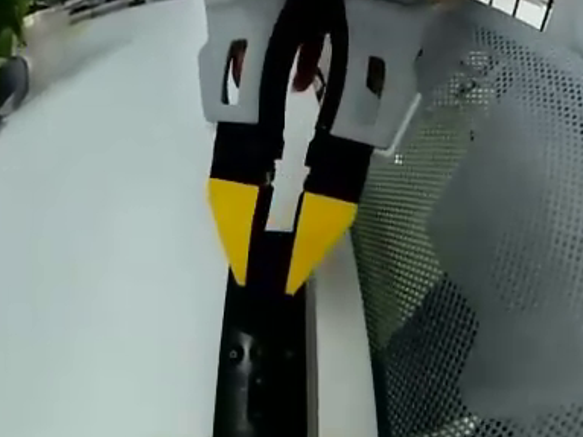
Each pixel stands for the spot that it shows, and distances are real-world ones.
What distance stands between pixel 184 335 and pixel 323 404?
76mm

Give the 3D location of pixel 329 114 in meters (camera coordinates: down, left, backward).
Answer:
(-0.041, -0.015, -0.121)

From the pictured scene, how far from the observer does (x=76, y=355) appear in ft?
0.432

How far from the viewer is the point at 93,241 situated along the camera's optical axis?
0.184 meters

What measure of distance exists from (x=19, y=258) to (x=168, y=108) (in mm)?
202

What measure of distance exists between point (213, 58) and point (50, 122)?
0.332m

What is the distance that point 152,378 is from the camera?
0.129 metres

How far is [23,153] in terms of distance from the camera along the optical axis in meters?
0.267

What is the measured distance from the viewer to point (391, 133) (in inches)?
4.70

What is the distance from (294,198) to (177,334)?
0.373ft

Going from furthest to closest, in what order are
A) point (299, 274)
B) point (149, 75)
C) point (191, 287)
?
point (149, 75) → point (191, 287) → point (299, 274)

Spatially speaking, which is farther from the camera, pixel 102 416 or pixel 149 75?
pixel 149 75

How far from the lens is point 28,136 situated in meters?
0.293

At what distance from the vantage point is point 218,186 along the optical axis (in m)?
0.131

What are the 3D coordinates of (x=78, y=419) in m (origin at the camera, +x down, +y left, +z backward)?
(0.093, 0.105, -0.109)

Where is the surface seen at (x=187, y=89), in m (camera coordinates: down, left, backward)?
(-0.153, 0.112, -0.336)

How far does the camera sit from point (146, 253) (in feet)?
0.588

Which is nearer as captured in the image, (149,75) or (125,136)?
(125,136)

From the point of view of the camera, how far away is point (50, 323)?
14.2 cm

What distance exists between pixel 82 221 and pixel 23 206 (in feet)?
0.273

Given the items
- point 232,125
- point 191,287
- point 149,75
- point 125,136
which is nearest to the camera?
point 232,125

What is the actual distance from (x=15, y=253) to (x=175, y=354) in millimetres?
159
